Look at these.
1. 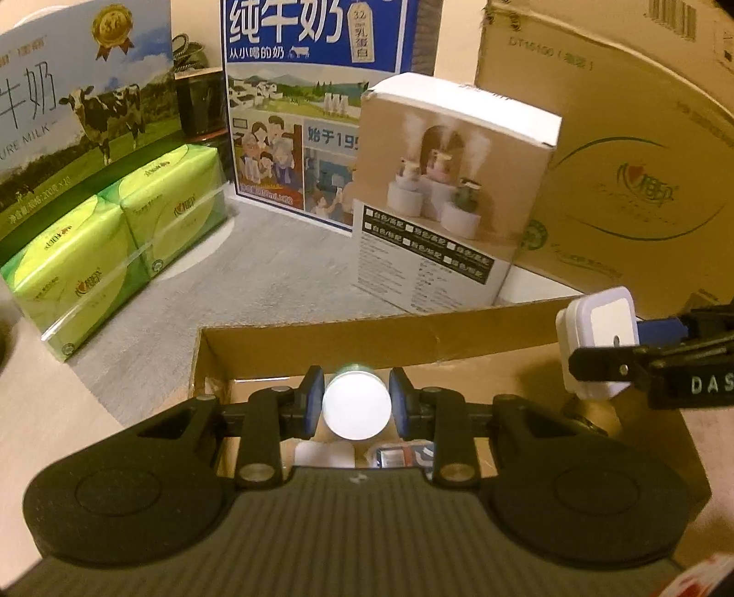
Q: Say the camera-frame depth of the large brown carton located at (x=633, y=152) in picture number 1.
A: 9 inches.
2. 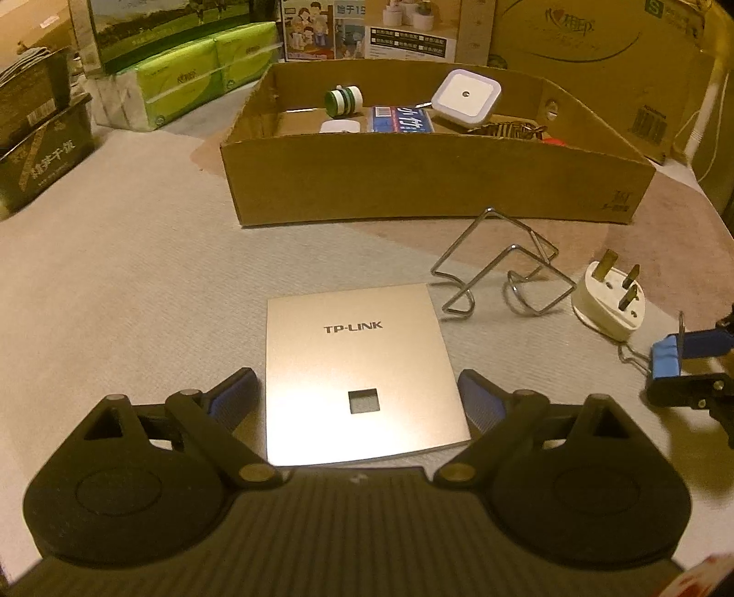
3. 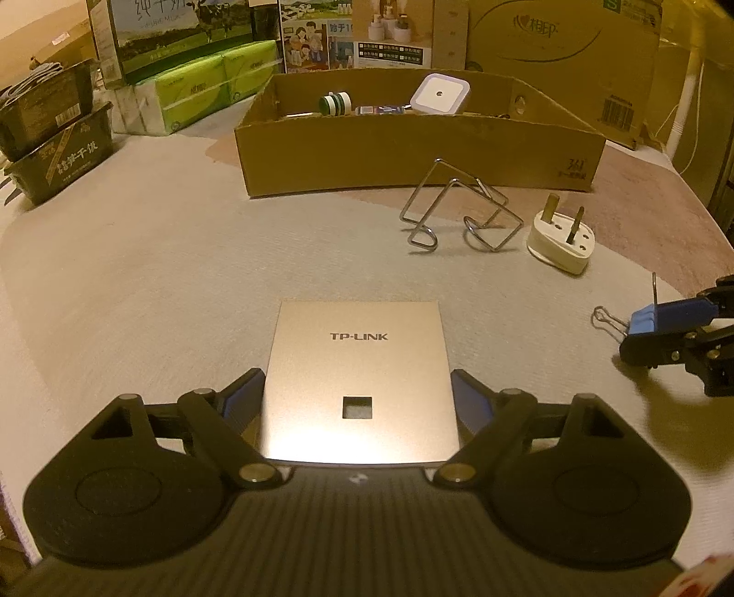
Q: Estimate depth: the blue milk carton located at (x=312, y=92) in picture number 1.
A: 12 inches.
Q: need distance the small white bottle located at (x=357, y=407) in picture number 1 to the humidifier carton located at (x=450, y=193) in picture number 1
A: 6 inches.
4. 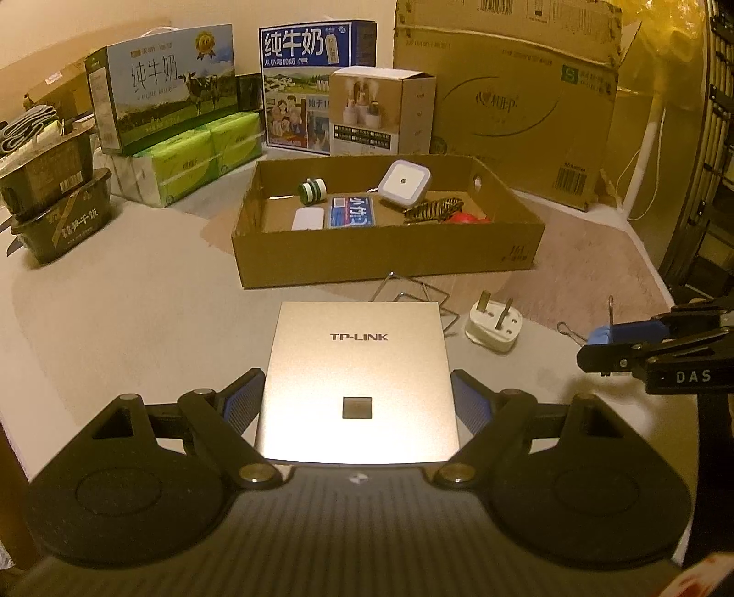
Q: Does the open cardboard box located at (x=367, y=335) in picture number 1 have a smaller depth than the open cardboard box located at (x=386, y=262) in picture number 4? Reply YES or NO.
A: YES.
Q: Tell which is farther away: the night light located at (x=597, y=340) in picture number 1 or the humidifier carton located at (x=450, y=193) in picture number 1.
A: The humidifier carton.
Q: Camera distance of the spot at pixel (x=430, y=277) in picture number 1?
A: 11 inches.
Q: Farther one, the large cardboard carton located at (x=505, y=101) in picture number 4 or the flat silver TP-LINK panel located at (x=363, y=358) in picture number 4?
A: The large cardboard carton.
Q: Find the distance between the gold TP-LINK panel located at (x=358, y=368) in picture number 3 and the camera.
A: 6 inches.
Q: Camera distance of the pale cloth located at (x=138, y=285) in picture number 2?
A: 8 inches.
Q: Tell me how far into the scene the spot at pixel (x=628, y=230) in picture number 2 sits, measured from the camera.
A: 9 inches.
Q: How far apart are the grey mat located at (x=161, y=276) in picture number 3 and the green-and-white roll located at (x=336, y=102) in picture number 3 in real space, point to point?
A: 12 inches.
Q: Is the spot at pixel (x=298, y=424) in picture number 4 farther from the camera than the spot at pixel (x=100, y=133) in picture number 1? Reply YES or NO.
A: NO.
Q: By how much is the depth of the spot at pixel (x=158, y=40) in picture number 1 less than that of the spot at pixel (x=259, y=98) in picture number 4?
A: 16 inches.
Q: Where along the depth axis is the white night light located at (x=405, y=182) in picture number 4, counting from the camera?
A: 18 inches.
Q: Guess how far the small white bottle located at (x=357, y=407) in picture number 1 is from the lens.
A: 5 inches.
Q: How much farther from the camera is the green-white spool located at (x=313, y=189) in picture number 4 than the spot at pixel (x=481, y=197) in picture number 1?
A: 10 inches.
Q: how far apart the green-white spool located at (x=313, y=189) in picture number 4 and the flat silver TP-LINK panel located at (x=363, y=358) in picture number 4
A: 14 inches.
